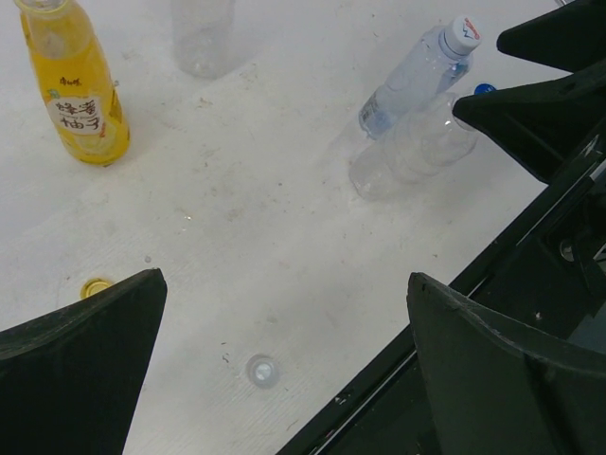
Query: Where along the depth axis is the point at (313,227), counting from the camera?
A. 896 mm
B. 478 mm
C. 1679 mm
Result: B. 478 mm
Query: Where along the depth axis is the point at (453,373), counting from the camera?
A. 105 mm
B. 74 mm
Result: A. 105 mm
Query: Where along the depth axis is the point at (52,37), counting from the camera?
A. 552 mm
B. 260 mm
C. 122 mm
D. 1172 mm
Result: B. 260 mm
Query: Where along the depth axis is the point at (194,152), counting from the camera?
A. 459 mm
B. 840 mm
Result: A. 459 mm
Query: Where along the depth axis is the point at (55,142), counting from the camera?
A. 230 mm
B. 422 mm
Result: B. 422 mm
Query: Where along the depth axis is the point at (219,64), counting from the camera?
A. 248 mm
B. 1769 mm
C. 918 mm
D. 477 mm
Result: D. 477 mm
